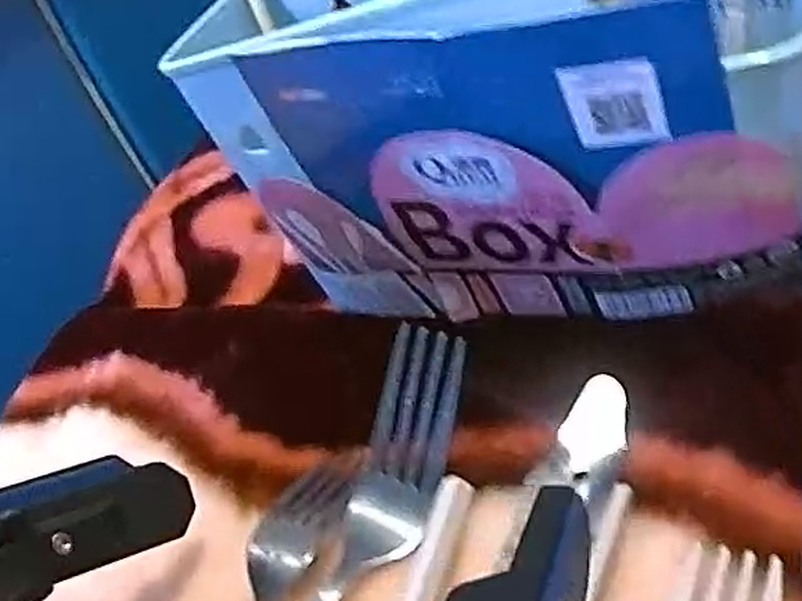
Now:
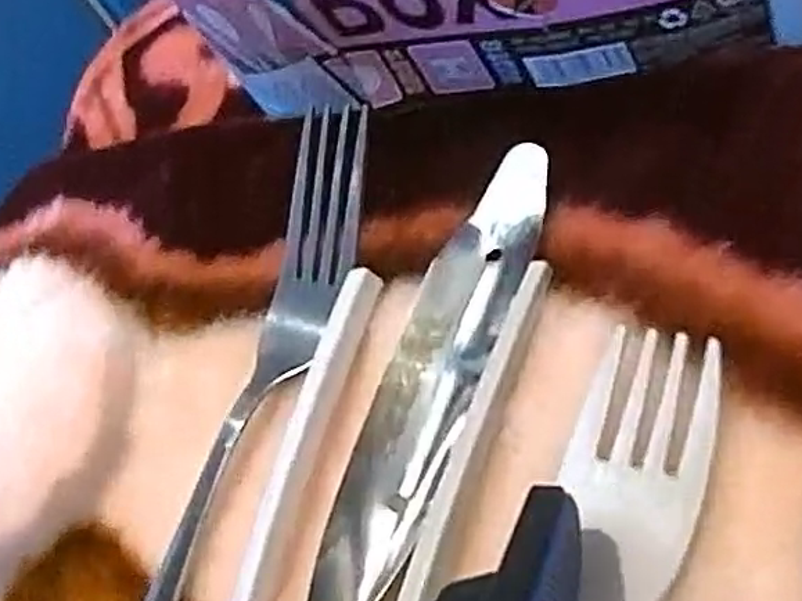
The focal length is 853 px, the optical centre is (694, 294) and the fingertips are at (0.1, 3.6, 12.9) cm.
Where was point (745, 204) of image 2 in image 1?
[794, 440]
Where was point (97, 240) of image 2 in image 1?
[168, 405]
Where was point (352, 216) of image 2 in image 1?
[443, 429]
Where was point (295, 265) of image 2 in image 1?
[381, 462]
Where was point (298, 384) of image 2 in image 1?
[393, 571]
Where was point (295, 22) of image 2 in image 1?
[386, 242]
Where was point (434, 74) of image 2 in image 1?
[511, 298]
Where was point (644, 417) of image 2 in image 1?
out of view
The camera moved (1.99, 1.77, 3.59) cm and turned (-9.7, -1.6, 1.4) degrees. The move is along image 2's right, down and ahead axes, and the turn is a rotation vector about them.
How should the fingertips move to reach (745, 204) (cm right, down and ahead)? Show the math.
Same point in image 1: (794, 440)
Lens distortion: small
With the camera's turn undone = (794, 440) rotated by (9.7, 1.6, -1.4) degrees = (818, 292)
Parallax in y = 292 - 204 = 88 px
Pixels from centre = 292 - 294 = -2 px
Depth = (focal length · move down - pixels from centre · move ahead) / parallax = (853 · 1.77 - (-2) · 3.59) / 88 = (1509.81 - (-7.18)) / 88 = 1516.99 / 88 = 17.2 cm
Right of the camera = (x - centre x) · depth / focal length = (745 - 694) · 17.2 / 853 = 1.0 cm
Down from the camera = (y - centre y) · depth / focal length = (204 - 294) · 17.2 / 853 = -1.8 cm
From the fingertips = (right, down, depth) - fingertips = (1.0, -1.8, 17.2) - (0.1, 3.6, 12.9) = (0.9, -5.4, 4.3) cm
Would closing now pinch that exact spot? no
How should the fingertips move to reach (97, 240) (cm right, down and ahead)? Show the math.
Same point in image 1: (168, 405)
Lens distortion: too large to triangulate
Depth ≈ 23.9 cm
Right of the camera ≈ -20.4 cm
Down from the camera ≈ -1.9 cm
From the fingertips = (right, down, depth) - fingertips = (-20.4, -1.9, 23.9) - (0.1, 3.6, 12.9) = (-20.5, -5.5, 11.0) cm
Would closing now pinch that exact spot? no
